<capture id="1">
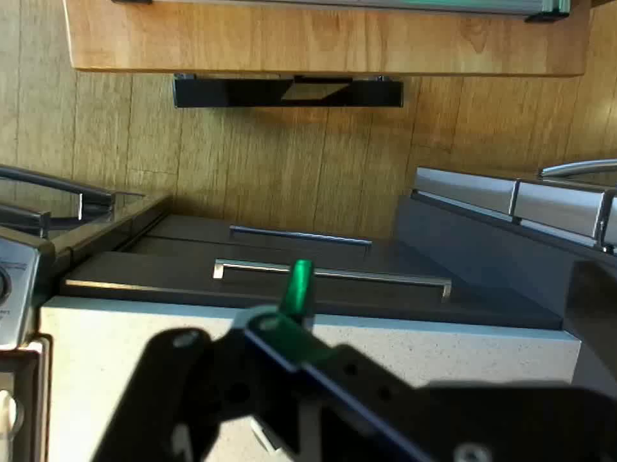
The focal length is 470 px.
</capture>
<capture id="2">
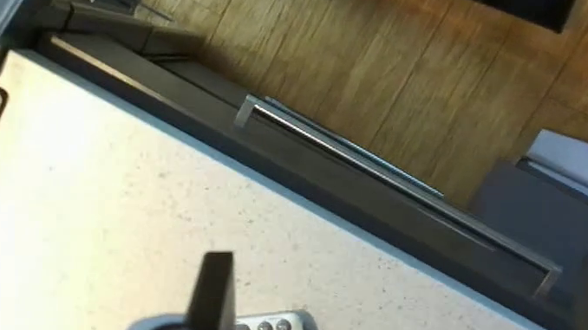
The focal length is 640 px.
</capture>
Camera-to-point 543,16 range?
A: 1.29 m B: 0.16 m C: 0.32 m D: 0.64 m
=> A
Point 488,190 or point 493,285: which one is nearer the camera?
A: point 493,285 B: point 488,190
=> A
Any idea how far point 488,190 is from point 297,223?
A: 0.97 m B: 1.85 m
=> A
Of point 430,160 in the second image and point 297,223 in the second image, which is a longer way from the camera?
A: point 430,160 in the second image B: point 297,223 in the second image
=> A
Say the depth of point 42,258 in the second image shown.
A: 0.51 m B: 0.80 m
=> A
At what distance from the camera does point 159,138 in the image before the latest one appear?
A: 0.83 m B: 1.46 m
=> B
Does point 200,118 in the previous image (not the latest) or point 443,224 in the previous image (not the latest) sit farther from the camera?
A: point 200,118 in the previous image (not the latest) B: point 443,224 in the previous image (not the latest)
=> A
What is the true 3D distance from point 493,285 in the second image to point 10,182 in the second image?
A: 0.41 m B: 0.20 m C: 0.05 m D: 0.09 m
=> A
